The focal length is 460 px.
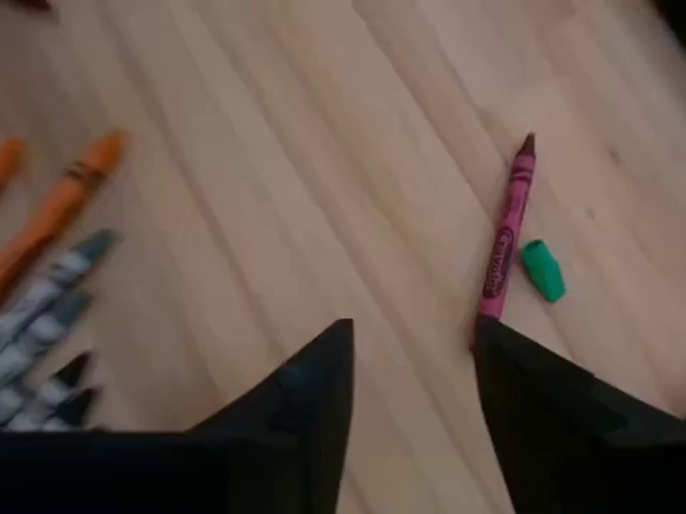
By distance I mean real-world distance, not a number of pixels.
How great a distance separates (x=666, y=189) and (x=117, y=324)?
22.1 cm

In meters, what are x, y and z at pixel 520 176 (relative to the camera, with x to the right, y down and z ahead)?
(0.070, -0.032, 0.178)

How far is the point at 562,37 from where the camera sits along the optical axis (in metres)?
0.200

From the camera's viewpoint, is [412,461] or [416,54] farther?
[416,54]

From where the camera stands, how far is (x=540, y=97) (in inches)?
7.56

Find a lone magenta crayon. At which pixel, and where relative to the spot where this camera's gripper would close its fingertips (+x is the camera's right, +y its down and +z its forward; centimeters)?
(508, 229), offset (4.5, -2.9, 6.5)

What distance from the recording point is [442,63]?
0.627 ft

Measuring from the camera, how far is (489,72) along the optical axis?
192 mm

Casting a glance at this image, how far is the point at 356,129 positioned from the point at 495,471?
13.6 cm

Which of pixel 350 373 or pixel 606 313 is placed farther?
pixel 606 313

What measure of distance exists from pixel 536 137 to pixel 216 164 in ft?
0.422

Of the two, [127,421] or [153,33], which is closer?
[127,421]

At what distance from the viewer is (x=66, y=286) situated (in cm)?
15.9

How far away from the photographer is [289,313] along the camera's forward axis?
0.164 metres

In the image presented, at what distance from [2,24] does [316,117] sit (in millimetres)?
119

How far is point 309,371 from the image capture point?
0.253ft

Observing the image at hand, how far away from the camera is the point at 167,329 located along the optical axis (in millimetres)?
160

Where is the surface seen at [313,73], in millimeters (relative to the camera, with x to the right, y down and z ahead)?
(-11, -73, 185)
